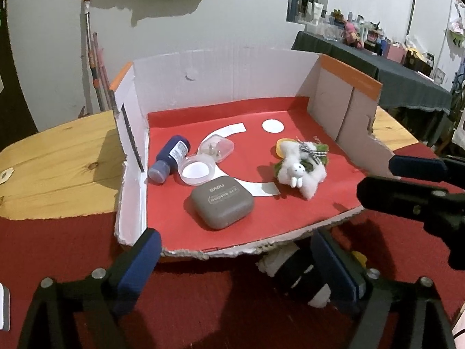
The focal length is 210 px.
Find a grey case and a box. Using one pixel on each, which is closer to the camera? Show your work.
Grey case: at (221, 201), depth ≈ 17.7 cm
Box: at (163, 89), depth ≈ 25.3 cm
Depths: 17.7 < 25.3
Answer: grey case
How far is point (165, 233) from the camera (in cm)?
17.2
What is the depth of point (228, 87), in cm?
28.1
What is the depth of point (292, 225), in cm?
18.2
